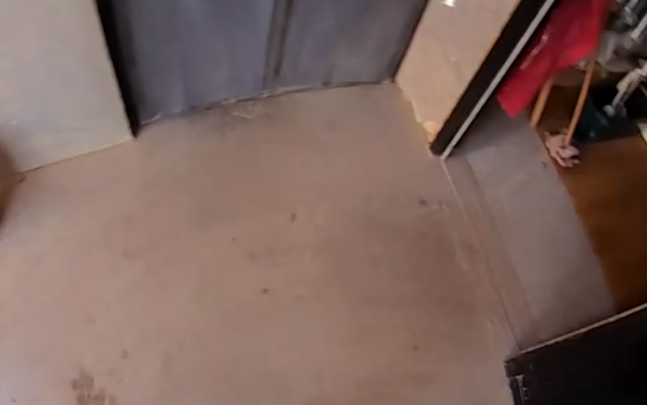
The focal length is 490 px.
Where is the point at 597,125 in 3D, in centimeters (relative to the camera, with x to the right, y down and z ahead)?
(115.5, -37.1, 182.2)

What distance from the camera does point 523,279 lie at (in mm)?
1566

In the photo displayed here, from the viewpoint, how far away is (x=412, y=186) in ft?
5.355

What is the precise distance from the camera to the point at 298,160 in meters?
1.624

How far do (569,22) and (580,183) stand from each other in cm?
98.8

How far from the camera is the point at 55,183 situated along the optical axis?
1459 millimetres

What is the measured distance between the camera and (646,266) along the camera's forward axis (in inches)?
69.20

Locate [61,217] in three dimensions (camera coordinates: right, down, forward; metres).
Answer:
(-0.828, 0.021, 1.389)

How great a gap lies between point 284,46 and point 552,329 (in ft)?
4.156

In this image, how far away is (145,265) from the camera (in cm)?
135.6

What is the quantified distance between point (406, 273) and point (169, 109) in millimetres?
943

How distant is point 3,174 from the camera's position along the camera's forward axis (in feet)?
4.410

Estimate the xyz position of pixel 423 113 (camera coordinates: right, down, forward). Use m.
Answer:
(0.362, -0.331, 1.737)

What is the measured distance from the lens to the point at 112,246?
1367 mm

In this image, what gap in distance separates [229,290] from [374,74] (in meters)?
0.938

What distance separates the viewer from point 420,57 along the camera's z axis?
164.5 centimetres
